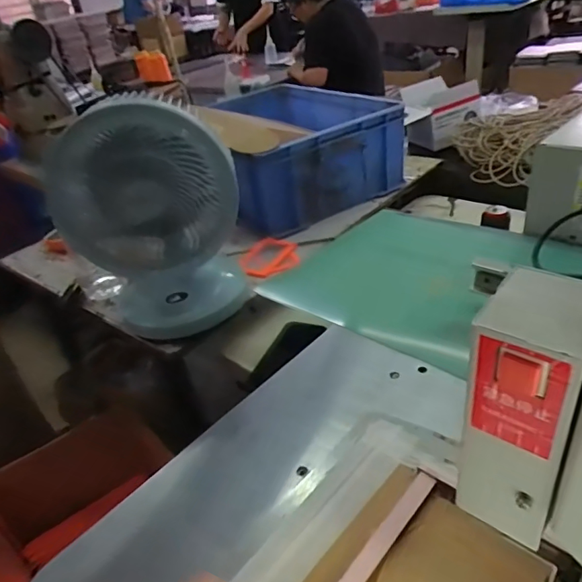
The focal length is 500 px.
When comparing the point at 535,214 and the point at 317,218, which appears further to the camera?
the point at 317,218

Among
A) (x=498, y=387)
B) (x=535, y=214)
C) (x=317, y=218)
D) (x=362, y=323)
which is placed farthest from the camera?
(x=317, y=218)

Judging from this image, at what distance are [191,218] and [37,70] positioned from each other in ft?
3.735

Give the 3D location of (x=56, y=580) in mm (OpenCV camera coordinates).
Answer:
(-191, 236, 408)

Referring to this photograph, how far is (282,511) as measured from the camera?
1.343 feet

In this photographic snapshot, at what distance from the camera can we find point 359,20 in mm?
2120

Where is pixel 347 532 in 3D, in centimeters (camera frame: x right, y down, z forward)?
(4.3, 18.5, 38.2)

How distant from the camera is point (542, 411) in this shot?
20.1 centimetres

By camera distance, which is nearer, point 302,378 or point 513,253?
point 302,378

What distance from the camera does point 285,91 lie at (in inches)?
47.55

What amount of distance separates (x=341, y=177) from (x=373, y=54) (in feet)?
4.936

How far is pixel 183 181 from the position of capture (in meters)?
0.610

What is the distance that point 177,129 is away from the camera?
1.997 feet

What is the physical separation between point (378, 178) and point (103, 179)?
52.2 centimetres

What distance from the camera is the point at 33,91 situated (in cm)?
155.8

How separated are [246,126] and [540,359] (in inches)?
27.92

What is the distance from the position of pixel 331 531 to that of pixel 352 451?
7.6 cm

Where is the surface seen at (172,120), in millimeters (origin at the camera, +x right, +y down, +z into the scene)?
(-143, -206, 605)

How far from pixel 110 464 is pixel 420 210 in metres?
0.801

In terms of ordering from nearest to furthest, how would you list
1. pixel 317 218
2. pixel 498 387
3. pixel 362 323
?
pixel 498 387
pixel 362 323
pixel 317 218

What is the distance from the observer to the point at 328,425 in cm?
59.8

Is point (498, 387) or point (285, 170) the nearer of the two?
point (498, 387)

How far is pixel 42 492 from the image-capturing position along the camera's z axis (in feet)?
2.902
